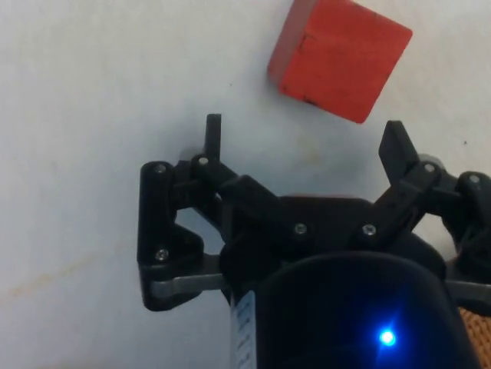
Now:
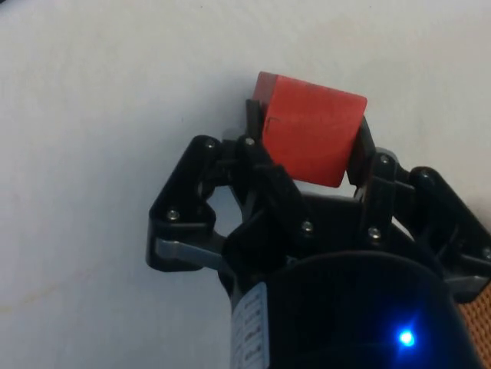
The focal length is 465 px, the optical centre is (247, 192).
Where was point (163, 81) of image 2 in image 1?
[208, 39]
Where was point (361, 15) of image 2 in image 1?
out of view
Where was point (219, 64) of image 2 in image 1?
[274, 19]
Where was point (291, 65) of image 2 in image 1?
hidden
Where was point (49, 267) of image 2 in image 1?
[89, 235]
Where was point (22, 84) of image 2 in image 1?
[56, 42]
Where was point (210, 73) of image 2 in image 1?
[263, 29]
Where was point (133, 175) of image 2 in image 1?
[175, 144]
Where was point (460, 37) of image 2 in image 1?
out of view
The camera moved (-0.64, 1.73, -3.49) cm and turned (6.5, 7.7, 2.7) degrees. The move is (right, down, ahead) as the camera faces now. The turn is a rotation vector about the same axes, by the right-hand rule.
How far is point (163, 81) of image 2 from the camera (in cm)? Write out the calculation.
Same point in image 1: (208, 39)
Lens distortion: small
With the camera's turn undone = (208, 39) rotated by (-6.5, -7.7, -2.7) degrees = (140, 96)
Parallax in x = 140 − 163 = -23 px
Pixels from centre = 140 − 247 = -107 px
Depth = (focal length × move right − pixels from centre × move ahead) ÷ parallax = (465 × (-0.64) − (-107) × (-3.49)) ÷ (-23) = (-297.6 − 373.43) ÷ (-23) = -671.03 ÷ (-23) = 29.2 cm
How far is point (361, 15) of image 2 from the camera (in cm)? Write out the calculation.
Same point in image 1: out of view, so can't triangulate
Depth by eye ≈ 30.9 cm
